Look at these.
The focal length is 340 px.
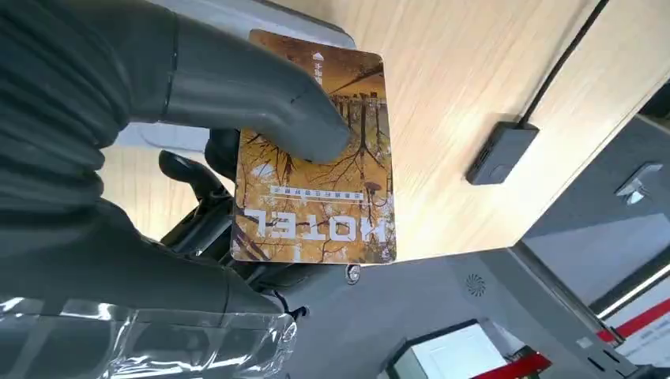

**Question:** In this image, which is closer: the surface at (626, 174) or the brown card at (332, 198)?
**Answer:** the brown card at (332, 198)

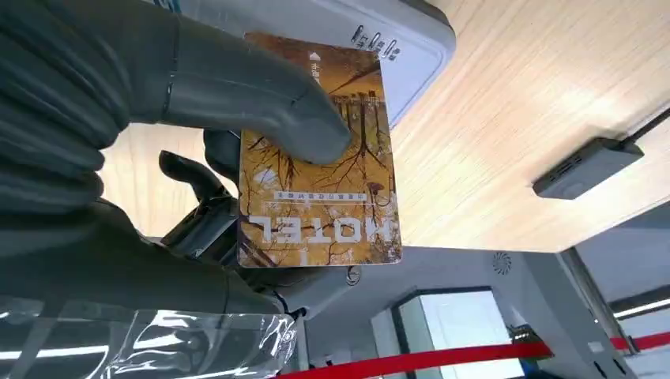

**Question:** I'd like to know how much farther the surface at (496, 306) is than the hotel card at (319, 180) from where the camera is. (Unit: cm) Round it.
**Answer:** 349 cm

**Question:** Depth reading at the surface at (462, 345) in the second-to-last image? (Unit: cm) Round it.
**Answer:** 338 cm

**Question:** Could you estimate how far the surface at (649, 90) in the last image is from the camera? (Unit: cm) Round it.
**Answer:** 22 cm

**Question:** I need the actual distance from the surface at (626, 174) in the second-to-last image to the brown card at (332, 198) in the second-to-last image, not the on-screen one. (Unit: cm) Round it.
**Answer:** 332 cm

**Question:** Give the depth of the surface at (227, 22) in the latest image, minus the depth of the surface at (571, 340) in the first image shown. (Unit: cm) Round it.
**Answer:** -101 cm

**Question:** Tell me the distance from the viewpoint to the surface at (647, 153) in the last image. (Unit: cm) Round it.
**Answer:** 28 cm

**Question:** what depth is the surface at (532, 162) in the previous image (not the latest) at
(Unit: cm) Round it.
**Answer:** 40 cm

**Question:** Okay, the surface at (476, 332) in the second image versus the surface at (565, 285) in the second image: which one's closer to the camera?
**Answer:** the surface at (565, 285) in the second image

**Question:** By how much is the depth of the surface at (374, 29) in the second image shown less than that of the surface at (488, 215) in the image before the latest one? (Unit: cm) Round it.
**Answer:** 31 cm

